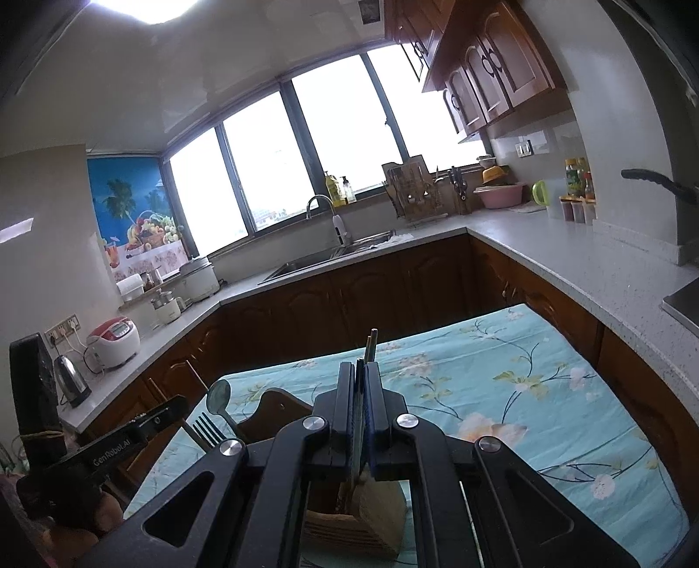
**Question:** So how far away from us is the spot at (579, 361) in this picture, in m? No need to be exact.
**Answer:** 0.3

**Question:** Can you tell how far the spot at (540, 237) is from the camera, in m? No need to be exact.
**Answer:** 0.6

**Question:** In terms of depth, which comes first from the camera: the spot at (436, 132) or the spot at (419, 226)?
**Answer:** spot at (419, 226)

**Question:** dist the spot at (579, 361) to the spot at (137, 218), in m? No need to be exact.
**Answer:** 2.3

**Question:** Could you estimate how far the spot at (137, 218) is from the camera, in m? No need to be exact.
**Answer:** 1.4

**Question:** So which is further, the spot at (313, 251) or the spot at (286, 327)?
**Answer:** spot at (313, 251)

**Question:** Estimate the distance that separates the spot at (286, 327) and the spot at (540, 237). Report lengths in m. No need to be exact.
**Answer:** 1.3

